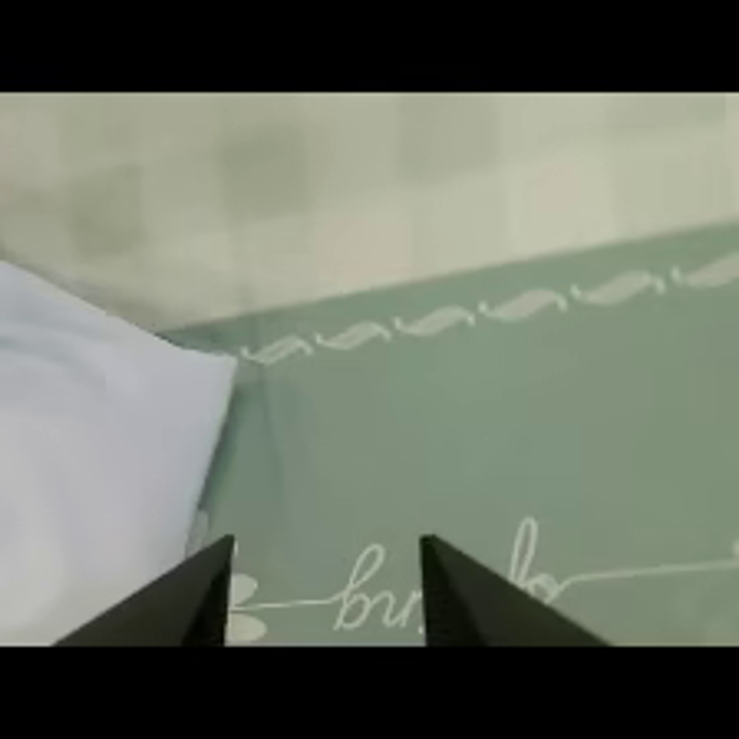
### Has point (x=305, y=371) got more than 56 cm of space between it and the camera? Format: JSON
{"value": false}

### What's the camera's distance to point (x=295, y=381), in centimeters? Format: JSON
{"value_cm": 34.3}

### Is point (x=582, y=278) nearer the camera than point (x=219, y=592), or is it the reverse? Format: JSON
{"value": "point (x=219, y=592)"}

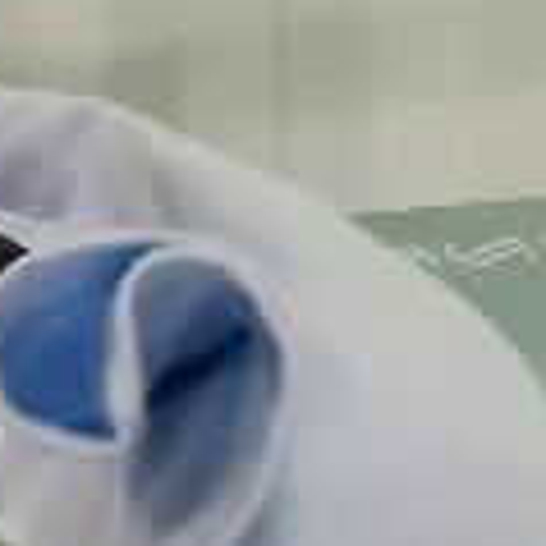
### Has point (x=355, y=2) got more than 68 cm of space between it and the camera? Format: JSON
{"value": false}

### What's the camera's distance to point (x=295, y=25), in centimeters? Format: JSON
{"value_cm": 43.8}

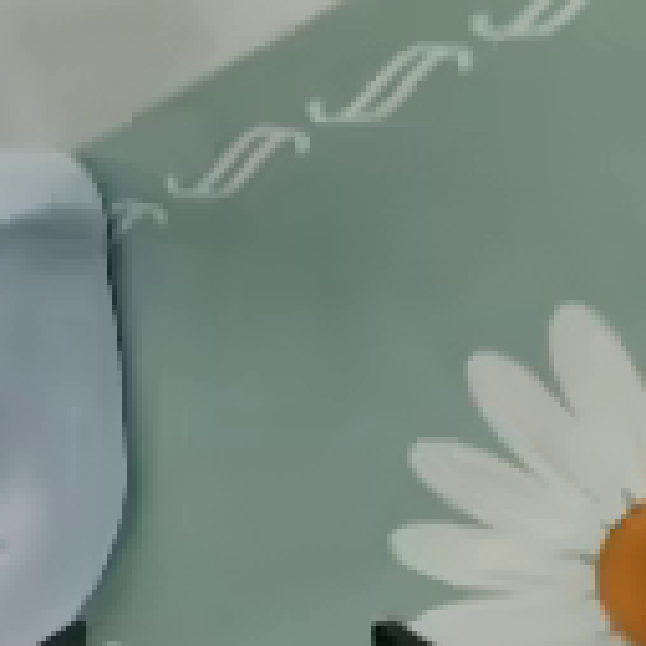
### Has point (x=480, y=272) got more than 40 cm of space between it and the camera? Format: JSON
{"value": false}

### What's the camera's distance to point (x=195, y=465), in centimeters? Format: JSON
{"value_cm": 27.7}

